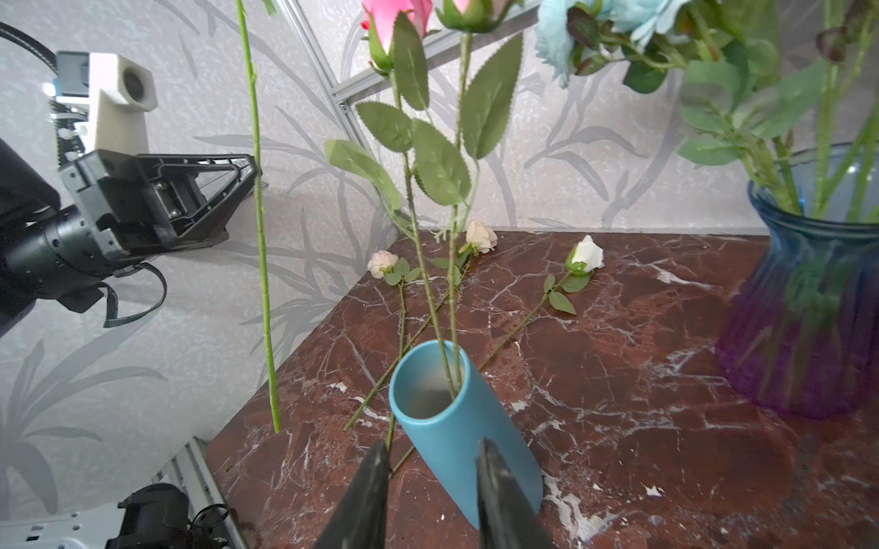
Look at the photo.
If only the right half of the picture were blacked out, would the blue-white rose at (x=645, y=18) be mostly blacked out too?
yes
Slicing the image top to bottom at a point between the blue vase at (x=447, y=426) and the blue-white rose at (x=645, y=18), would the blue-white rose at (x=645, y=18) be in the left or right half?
right
